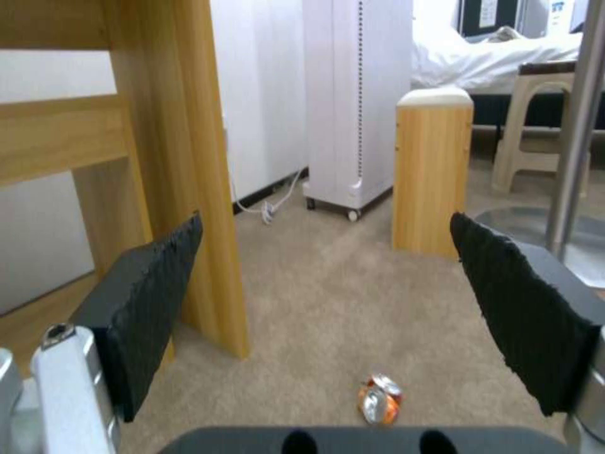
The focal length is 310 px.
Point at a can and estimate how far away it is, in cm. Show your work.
Location: (379, 398)
Edges: (359, 399), (402, 399)
Size in pixels = 402 - 359 = 43 px
Actual size: about 8.4 cm
Distance from the camera = focal length * actual size / size in pixels = 310 * 8.4 / 43 = 60.6 cm
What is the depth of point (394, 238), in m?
1.130
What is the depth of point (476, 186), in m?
1.618
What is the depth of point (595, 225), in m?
1.117
